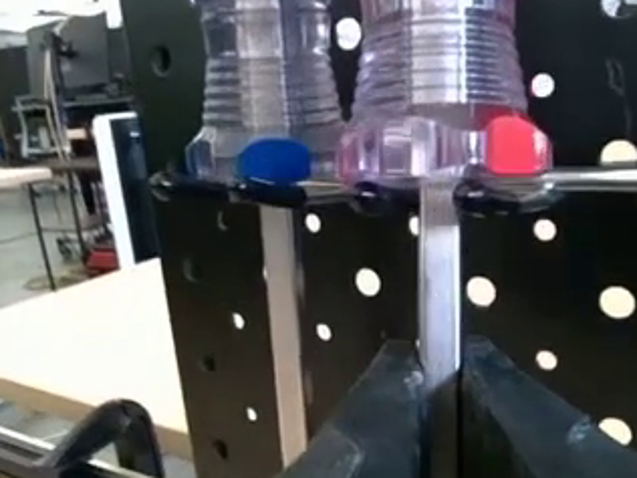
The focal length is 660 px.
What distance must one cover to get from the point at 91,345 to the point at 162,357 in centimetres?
9.6

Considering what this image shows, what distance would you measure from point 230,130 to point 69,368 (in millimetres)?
563

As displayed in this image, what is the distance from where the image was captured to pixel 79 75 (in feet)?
12.608

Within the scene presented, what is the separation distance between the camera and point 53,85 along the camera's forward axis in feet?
12.172

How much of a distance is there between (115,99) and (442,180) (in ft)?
12.828

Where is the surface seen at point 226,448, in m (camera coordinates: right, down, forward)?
(-0.024, 0.056, 0.175)

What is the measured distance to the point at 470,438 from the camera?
0.086 meters

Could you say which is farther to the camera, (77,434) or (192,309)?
(77,434)

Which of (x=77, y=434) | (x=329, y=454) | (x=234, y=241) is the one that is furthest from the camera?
(x=77, y=434)

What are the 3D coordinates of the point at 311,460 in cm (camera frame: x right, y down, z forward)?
(-0.1, 2.2, 6.5)

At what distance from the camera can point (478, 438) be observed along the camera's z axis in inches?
3.26

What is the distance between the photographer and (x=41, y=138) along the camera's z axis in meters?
3.777

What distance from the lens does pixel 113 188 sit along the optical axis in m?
1.789

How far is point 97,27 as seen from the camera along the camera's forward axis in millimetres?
3905

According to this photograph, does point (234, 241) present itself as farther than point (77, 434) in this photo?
No

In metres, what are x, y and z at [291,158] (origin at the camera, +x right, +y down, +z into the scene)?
(-0.004, -0.012, 0.103)

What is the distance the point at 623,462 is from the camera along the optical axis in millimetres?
61

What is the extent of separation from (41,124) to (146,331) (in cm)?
346.5

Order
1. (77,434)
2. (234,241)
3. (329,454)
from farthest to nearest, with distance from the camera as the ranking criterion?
(77,434), (234,241), (329,454)

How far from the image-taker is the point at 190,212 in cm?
16.5

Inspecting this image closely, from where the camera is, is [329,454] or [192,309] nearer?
[329,454]

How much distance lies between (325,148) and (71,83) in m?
4.063

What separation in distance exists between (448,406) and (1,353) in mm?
668
